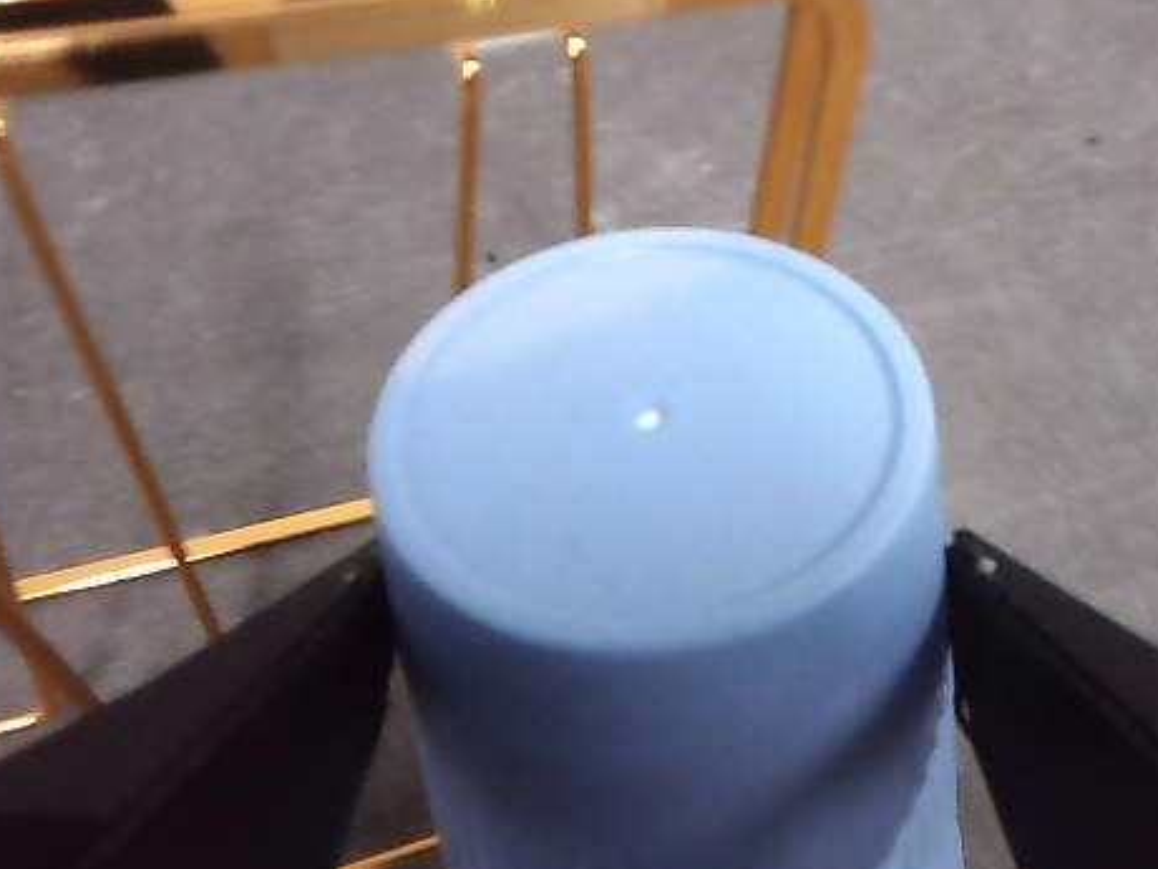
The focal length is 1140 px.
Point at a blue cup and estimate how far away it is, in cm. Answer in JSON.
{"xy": [655, 444], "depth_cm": 10.6}
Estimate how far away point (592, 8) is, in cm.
13.1
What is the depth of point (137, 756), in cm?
8.4
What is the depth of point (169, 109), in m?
0.43
